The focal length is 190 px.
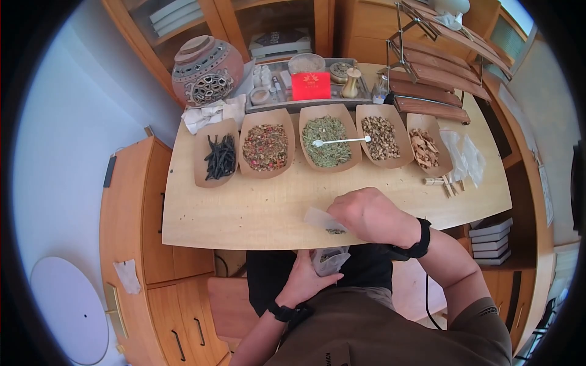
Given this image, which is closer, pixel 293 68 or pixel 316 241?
pixel 316 241

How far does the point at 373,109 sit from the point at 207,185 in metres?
0.435

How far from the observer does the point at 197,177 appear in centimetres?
38.6

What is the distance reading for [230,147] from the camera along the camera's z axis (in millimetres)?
409

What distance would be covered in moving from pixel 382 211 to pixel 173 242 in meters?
0.459

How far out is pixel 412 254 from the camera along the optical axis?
0.817 ft

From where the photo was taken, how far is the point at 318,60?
434 millimetres

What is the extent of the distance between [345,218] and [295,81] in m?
0.336

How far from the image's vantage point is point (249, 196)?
1.295ft

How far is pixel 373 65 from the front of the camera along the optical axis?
47.9 centimetres

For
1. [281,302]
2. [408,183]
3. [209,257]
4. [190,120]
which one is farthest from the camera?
[209,257]

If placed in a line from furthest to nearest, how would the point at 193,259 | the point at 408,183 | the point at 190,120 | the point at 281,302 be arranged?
the point at 193,259 → the point at 190,120 → the point at 408,183 → the point at 281,302

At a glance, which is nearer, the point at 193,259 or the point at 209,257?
the point at 193,259

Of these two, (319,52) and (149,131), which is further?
(149,131)

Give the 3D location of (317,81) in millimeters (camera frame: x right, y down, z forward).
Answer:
(44, -261, 405)

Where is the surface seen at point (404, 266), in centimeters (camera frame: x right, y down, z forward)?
(38.5, 28.6, 57.4)

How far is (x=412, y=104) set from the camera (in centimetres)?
39.6

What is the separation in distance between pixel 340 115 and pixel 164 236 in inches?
20.91

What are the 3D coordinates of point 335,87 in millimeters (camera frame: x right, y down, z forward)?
(97, -276, 456)

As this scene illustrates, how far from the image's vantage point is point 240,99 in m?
0.425

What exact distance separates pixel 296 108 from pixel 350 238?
31.1cm

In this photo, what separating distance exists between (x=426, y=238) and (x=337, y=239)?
175 millimetres

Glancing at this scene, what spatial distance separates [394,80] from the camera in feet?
1.406
